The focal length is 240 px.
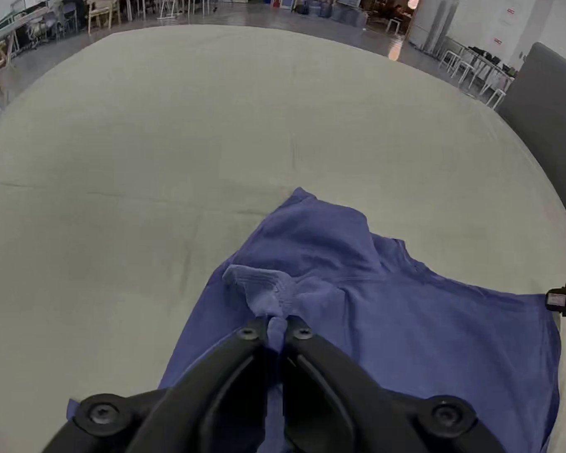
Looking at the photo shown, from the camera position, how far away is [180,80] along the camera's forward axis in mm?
411

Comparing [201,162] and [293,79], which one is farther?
[293,79]

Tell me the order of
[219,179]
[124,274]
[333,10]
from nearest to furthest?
[124,274] → [219,179] → [333,10]

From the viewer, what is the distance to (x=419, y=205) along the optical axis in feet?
1.053

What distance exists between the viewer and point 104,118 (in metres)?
0.318

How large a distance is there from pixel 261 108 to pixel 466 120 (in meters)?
0.722

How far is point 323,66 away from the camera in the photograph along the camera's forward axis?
1.844ft

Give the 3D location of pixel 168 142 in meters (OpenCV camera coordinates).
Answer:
(-0.167, -0.122, 0.305)

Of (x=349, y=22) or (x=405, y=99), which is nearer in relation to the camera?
(x=405, y=99)

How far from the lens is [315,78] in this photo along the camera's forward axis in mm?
497

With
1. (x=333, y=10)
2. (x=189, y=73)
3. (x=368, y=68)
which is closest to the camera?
(x=189, y=73)

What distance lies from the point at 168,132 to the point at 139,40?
70.1 cm

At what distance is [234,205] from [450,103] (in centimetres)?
88.8

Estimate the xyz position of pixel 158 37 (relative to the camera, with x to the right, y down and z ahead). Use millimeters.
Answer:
(-452, -692, 603)

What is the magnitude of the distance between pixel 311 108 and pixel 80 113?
0.468 meters

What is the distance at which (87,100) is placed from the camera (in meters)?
0.346

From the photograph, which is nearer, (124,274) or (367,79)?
(124,274)

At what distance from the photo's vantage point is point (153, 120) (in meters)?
0.327

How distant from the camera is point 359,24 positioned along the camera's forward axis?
4.009 meters

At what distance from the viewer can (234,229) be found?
9.80 inches

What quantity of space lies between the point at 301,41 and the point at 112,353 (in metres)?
0.986

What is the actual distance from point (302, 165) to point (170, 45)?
658mm

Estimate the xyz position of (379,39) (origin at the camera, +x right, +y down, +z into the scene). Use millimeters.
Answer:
(2172, -4021, 3809)
